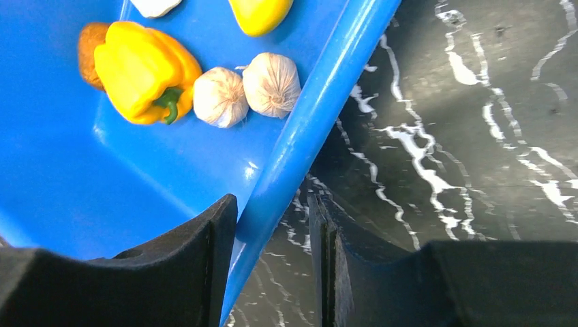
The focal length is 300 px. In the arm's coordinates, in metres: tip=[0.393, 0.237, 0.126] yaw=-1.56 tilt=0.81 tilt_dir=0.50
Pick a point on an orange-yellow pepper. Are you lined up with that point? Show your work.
Orange-yellow pepper: pixel (147, 68)
Spot straight below the gripper: (273, 200)
Gap right in the image ~ -0.127 m
Gap up in the image ~ 0.076 m
Image right, in the arm's axes = (cos(yaw), sin(yaw)) = (cos(-1.56), sin(-1.56)) = (0.011, -1.000)
Image up, in the arm's axes = (-sin(yaw), cos(yaw)) = (1.000, 0.011)
Move = gap right * image right + gap up * image up = -0.127 * (0.011, -1.000) + 0.076 * (1.000, 0.011) = (0.075, 0.128) m
Target = tip + move = (0.393, 0.237) + (0.075, 0.128) = (0.468, 0.365) m
Length of the move = sqrt(0.075**2 + 0.128**2) = 0.148 m
Lined up (within 0.02 m)? 0.148 >= 0.02, so no
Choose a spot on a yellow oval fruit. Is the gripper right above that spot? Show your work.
Yellow oval fruit: pixel (260, 13)
Spot straight below the gripper: (273, 200)
Gap right in the image ~ -0.035 m
Gap up in the image ~ 0.106 m
Image right, in the arm's axes = (cos(yaw), sin(yaw)) = (cos(-1.56), sin(-1.56)) = (0.011, -1.000)
Image up, in the arm's axes = (-sin(yaw), cos(yaw)) = (1.000, 0.011)
Move = gap right * image right + gap up * image up = -0.035 * (0.011, -1.000) + 0.106 * (1.000, 0.011) = (0.106, 0.036) m
Target = tip + move = (0.393, 0.237) + (0.106, 0.036) = (0.499, 0.273) m
Length of the move = sqrt(0.106**2 + 0.036**2) = 0.112 m
Lined up (within 0.02 m)? 0.112 >= 0.02, so no
